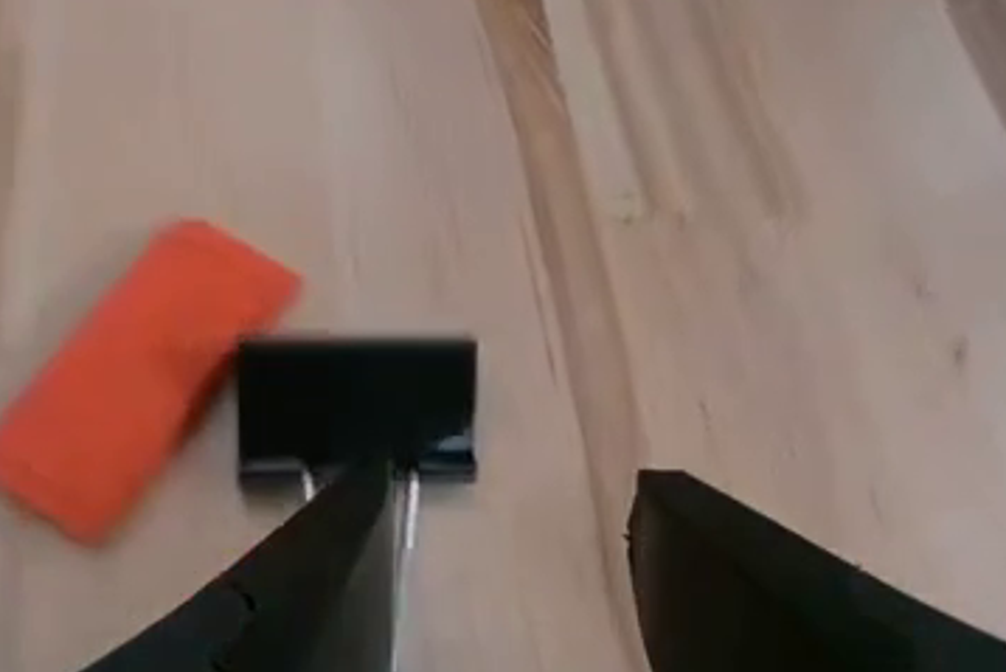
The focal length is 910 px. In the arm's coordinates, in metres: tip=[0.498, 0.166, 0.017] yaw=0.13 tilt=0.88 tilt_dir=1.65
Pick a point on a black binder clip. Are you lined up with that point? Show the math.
Black binder clip: pixel (358, 403)
Spot straight below the gripper: (507, 533)
Error right in the picture ≈ -0.021 m
Error up in the picture ≈ 0.014 m
Picture right, in the arm's axes = (cos(yaw), sin(yaw)) = (cos(0.13), sin(0.13)) = (0.992, 0.130)
Picture up, in the arm's axes = (-sin(yaw), cos(yaw)) = (-0.130, 0.992)
Move = error right · picture right + error up · picture up = -0.021 · (0.992, 0.130) + 0.014 · (-0.130, 0.992) = (-0.023, 0.011) m
Goal = tip + move = (0.498, 0.166) + (-0.023, 0.011) = (0.475, 0.177) m
Distance to move = √((-0.023)² + 0.011²) = 0.025 m
Lined up (within 0.02 m)? 0.025 ≥ 0.02, so no
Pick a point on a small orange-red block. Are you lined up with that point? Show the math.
Small orange-red block: pixel (133, 417)
Spot straight below the gripper: (507, 533)
Error right in the picture ≈ -0.051 m
Error up in the picture ≈ 0.012 m
Picture right, in the arm's axes = (cos(yaw), sin(yaw)) = (cos(0.13), sin(0.13)) = (0.992, 0.130)
Picture up, in the arm's axes = (-sin(yaw), cos(yaw)) = (-0.130, 0.992)
Move = error right · picture right + error up · picture up = -0.051 · (0.992, 0.130) + 0.012 · (-0.130, 0.992) = (-0.052, 0.005) m
Goal = tip + move = (0.498, 0.166) + (-0.052, 0.005) = (0.446, 0.171) m
Distance to move = √((-0.052)² + 0.005²) = 0.052 m
Lined up (within 0.02 m)? 0.052 ≥ 0.02, so no
